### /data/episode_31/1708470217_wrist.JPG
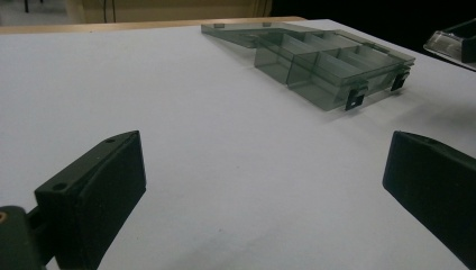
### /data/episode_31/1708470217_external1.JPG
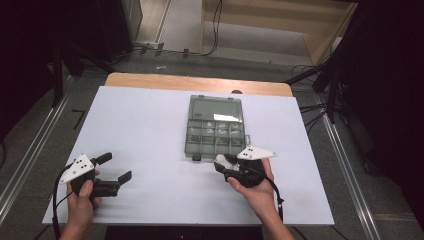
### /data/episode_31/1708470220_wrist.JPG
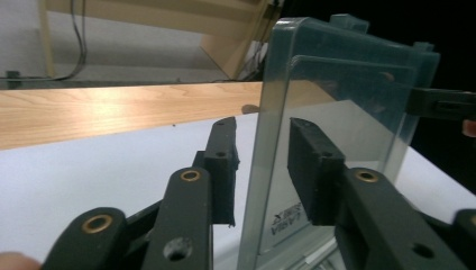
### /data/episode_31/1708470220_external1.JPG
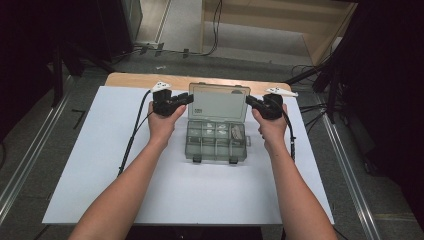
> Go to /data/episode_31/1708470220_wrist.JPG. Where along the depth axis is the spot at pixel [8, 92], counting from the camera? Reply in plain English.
The spot at pixel [8, 92] has a depth from the camera of 23.8 cm.
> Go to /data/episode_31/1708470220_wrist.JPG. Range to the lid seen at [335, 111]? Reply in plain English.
Measured from the camera, the lid seen at [335, 111] is 15.4 cm away.
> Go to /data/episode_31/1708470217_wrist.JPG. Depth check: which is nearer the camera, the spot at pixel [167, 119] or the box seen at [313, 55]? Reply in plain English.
In the depth comparison of the spot at pixel [167, 119] and the box seen at [313, 55], the closer one is the spot at pixel [167, 119].
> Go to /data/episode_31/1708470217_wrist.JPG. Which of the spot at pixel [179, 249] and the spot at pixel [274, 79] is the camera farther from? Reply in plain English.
Between the spot at pixel [179, 249] and the spot at pixel [274, 79], the one lying at greater depth is the spot at pixel [274, 79].
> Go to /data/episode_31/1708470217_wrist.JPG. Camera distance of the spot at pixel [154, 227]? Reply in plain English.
The distance from the camera to the spot at pixel [154, 227] is 13.8 cm.
